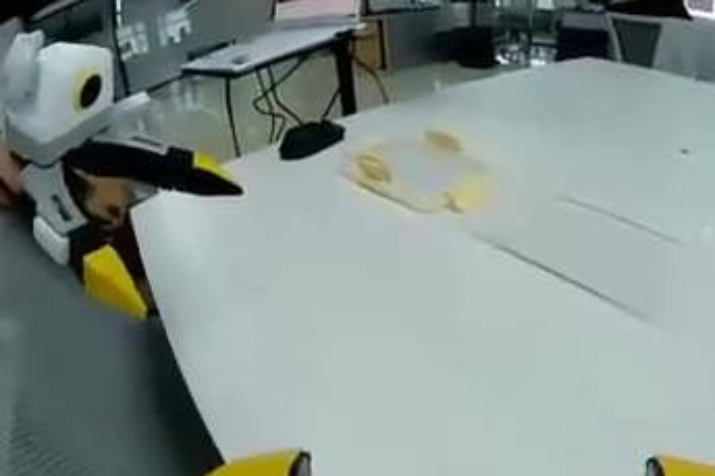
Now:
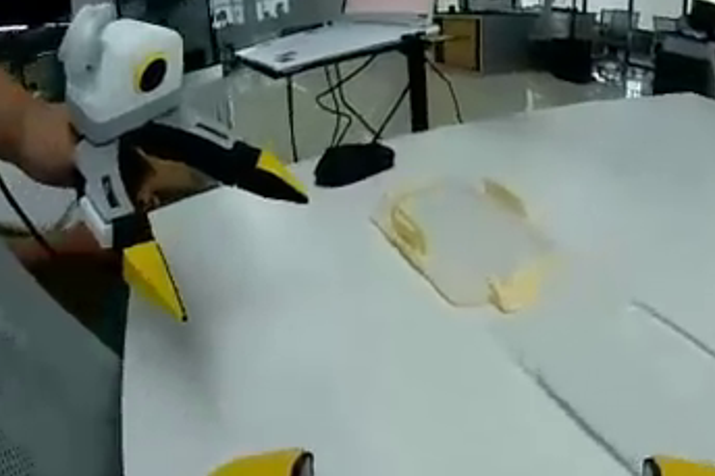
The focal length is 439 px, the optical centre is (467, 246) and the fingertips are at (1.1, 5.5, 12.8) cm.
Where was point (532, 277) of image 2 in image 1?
[476, 188]
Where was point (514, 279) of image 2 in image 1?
[463, 191]
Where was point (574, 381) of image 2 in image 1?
[524, 244]
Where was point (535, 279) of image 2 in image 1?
[478, 189]
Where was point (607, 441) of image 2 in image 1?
[558, 275]
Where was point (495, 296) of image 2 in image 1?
[451, 202]
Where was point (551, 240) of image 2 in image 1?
[486, 164]
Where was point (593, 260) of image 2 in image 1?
[521, 174]
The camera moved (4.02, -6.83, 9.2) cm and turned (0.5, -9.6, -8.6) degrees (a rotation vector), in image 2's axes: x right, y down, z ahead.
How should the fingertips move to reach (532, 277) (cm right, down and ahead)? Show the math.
In image 1: (476, 188)
Lens distortion: small
With the camera's turn undone = (476, 188) rotated by (-0.5, 9.6, 8.6) degrees = (559, 198)
Parallax in y = 198 - 277 = -79 px
Pixels from centre = 198 - 246 = -48 px
Depth = (focal length · move down - pixels from centre · move ahead) / parallax = (439 · (-6.83) - (-48) · 9.2) / (-79) = (-2998.37 - (-441.6)) / (-79) = -2556.77 / (-79) = 32.4 cm
Right of the camera = (x - centre x) · depth / focal length = (532 - 467) · 32.4 / 439 = 4.8 cm
Down from the camera = (y - centre y) · depth / focal length = (277 - 246) · 32.4 / 439 = 2.3 cm
From the fingertips = (right, down, depth) - fingertips = (4.8, 2.3, 32.4) - (1.1, 5.5, 12.8) = (3.7, -3.2, 19.6) cm
Is that point where the fingertips would close? no
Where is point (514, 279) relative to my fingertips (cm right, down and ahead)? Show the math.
In image 1: (463, 191)
Lens distortion: small
With the camera's turn undone = (463, 191) rotated by (-0.5, 9.6, 8.6) degrees = (545, 200)
Parallax in y = 200 - 279 = -79 px
Pixels from centre = 200 - 246 = -46 px
Depth = (focal length · move down - pixels from centre · move ahead) / parallax = (439 · (-6.83) - (-46) · 9.2) / (-79) = (-2998.37 - (-423.2)) / (-79) = -2575.17 / (-79) = 32.6 cm
Right of the camera = (x - centre x) · depth / focal length = (514 - 467) · 32.6 / 439 = 3.5 cm
Down from the camera = (y - centre y) · depth / focal length = (279 - 246) · 32.6 / 439 = 2.5 cm
From the fingertips = (right, down, depth) - fingertips = (3.5, 2.5, 32.6) - (1.1, 5.5, 12.8) = (2.4, -3.0, 19.8) cm
Is that point where the fingertips would close? no
